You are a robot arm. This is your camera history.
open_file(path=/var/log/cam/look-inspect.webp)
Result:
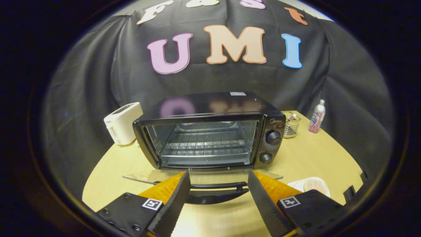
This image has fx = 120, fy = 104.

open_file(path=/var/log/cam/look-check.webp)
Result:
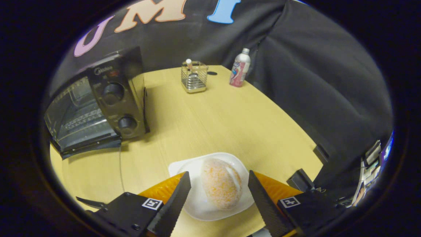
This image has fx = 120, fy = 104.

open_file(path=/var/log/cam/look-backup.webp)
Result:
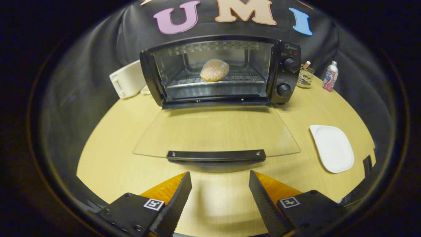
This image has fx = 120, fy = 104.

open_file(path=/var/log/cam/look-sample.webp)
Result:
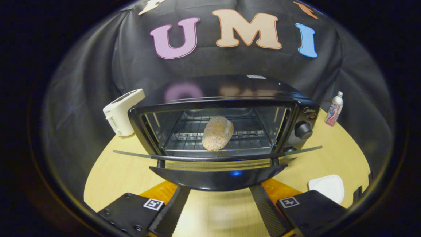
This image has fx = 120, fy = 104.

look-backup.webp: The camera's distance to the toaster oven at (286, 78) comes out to 20.8 cm.
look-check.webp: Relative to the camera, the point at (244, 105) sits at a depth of 41.1 cm.
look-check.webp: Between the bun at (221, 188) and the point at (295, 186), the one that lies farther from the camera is the point at (295, 186).
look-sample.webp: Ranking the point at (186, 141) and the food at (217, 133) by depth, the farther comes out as the point at (186, 141).
